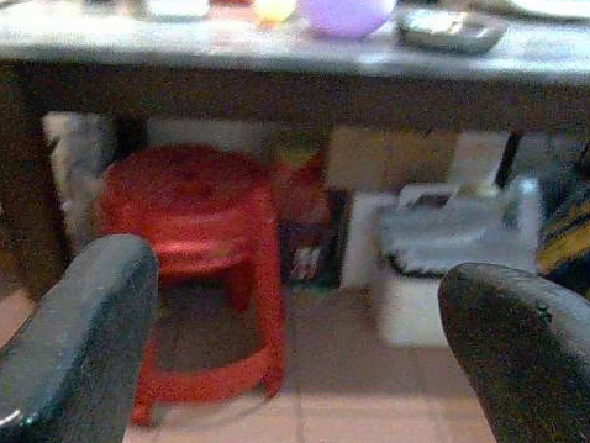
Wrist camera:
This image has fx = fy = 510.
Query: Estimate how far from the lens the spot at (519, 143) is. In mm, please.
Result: The depth is 1348 mm.
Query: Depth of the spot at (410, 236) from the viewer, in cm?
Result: Estimated at 109.7 cm.
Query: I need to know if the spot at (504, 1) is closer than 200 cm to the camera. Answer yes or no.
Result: Yes.
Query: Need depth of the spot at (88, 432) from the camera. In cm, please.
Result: 6.5 cm or so.
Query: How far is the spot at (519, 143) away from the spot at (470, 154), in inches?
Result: About 8.3 in, straight-line.
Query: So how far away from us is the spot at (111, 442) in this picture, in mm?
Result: Looks like 75 mm.
